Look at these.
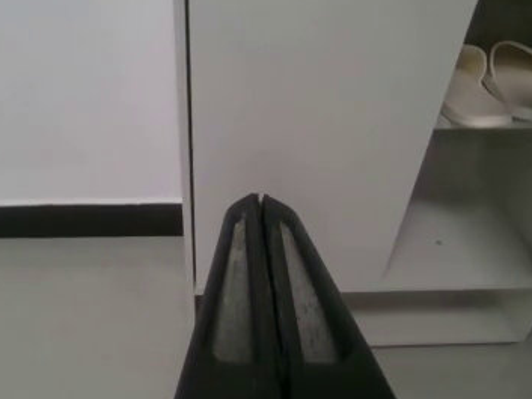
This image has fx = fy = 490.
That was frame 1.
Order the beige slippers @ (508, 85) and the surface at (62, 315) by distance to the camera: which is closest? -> Closer: the beige slippers @ (508, 85)
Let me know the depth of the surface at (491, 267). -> Roughly 641 mm.
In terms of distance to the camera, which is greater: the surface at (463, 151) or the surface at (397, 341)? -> The surface at (463, 151) is deeper.
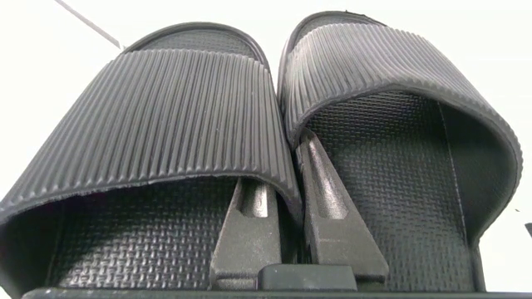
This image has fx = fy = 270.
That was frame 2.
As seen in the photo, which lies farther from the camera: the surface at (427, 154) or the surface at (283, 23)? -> The surface at (283, 23) is farther.
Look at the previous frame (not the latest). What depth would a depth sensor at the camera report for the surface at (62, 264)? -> Roughly 740 mm from the viewpoint.
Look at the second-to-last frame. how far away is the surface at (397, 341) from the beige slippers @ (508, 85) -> Around 342 mm.
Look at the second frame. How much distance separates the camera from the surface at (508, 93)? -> Roughly 330 mm.
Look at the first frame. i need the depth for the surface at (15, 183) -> 722 mm.
